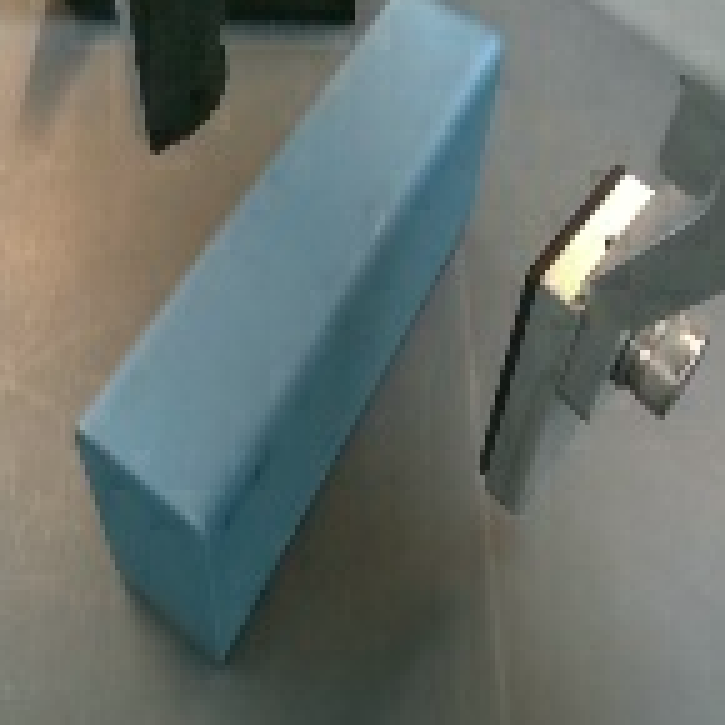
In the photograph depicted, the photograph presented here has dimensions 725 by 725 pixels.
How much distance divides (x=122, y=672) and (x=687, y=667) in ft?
0.341

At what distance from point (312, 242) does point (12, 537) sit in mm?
74

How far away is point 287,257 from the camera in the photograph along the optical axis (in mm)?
130

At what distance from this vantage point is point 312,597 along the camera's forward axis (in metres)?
0.147

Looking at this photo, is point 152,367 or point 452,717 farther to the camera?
point 452,717

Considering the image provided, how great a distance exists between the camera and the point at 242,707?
5.37 inches

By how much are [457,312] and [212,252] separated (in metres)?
0.069

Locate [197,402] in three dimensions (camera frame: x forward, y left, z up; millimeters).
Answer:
(116, 25, -5)

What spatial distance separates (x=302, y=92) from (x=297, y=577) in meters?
0.106

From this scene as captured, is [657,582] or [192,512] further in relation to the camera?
[657,582]

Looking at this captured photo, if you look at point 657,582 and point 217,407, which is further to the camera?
point 657,582

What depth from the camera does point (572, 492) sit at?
0.531 ft

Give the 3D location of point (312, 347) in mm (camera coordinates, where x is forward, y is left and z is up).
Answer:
(124, 8, 2)

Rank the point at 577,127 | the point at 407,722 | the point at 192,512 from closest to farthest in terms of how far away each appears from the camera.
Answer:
the point at 192,512, the point at 407,722, the point at 577,127

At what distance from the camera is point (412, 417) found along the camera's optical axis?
0.167m

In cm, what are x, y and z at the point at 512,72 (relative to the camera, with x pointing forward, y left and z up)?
(22.1, -4.1, 6.0)

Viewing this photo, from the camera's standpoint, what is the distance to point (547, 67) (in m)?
0.222

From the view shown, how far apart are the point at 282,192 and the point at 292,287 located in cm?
1.6

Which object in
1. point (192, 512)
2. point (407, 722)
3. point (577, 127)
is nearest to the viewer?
point (192, 512)

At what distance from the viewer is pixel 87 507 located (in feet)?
0.496

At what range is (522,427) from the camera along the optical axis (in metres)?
0.132

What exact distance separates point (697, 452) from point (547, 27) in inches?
4.23

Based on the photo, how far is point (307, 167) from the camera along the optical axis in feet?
0.460
